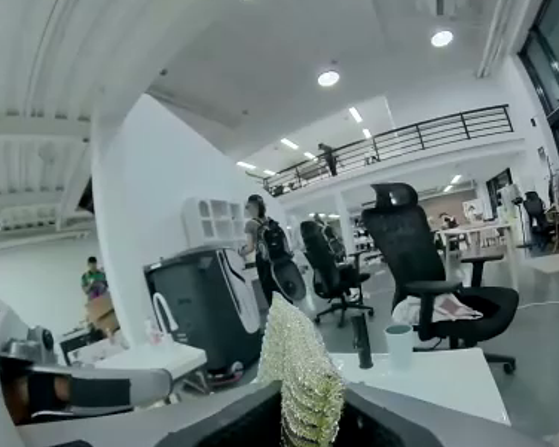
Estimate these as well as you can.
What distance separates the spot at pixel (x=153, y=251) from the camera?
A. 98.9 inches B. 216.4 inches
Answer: A
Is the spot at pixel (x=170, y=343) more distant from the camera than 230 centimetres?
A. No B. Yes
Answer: A
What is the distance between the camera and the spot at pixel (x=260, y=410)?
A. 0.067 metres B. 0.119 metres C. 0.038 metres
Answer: A
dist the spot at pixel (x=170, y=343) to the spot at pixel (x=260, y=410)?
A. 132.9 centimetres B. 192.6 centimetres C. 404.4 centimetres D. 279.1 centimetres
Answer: A
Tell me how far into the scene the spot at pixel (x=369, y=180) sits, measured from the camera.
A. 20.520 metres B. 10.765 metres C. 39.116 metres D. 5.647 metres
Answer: D
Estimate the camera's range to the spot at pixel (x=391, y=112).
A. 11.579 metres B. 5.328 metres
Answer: B
